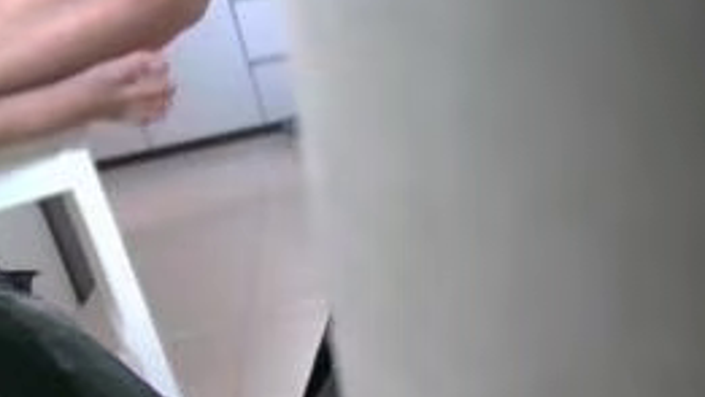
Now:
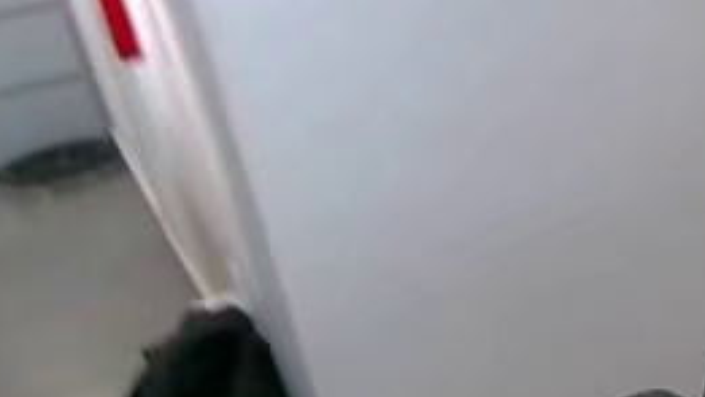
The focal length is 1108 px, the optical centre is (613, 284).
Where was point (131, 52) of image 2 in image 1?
hidden
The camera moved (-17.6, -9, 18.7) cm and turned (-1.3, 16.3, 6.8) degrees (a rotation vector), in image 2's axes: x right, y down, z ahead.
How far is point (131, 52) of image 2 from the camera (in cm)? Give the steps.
In image 1: hidden, so can't triangulate
Estimated depth ≈ 129.1 cm
